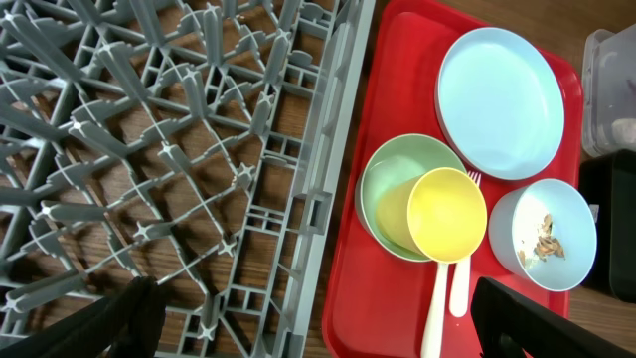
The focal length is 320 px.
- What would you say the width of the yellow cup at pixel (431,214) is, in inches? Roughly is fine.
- 3 inches, roughly.
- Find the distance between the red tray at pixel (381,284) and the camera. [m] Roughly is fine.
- The camera is 0.33 meters from the red tray at pixel (381,284).
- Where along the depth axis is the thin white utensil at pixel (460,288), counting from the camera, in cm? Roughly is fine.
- Looks like 35 centimeters.
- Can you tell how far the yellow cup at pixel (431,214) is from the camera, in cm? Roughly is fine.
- It's about 32 centimeters away.
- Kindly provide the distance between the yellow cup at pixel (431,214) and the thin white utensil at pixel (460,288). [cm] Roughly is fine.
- Close to 10 centimeters.
